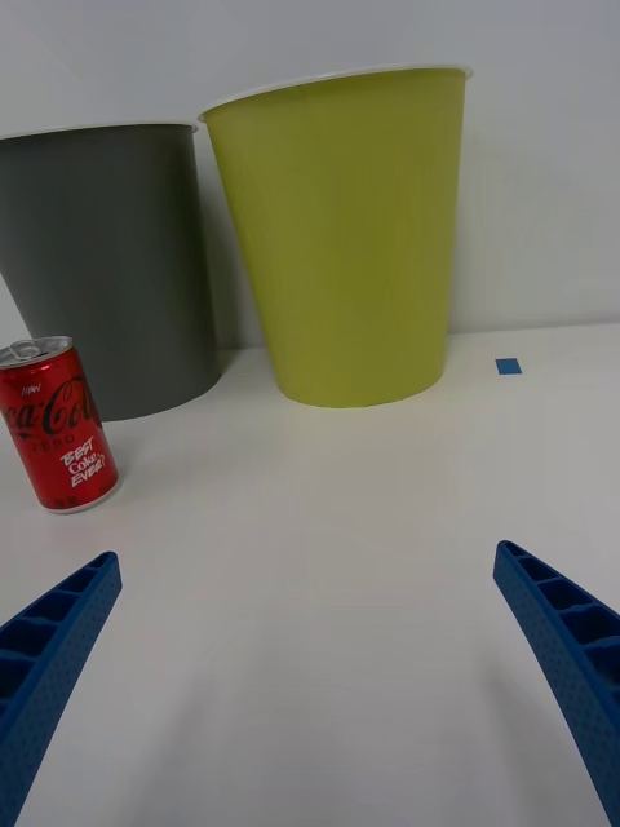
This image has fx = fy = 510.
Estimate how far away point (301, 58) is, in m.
0.450
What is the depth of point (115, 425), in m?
0.447
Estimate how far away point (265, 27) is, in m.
0.443
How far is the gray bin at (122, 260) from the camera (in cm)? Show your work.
True size ≈ 22.9 cm
Edge pixels: (88, 127), (123, 419)
Size in the image = √((123 - 88)² + (419 - 127)²) = 294 px
Distance = focal length × true size / size in the image = 510 × 22.9 / 294 = 39.7 cm
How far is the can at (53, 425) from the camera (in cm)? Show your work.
True size ≈ 11.0 cm
Edge pixels: (25, 341), (81, 506)
Size in the image = √((81 - 25)² + (506 - 341)²) = 174 px
Distance = focal length × true size / size in the image = 510 × 11.0 / 174 = 32.2 cm
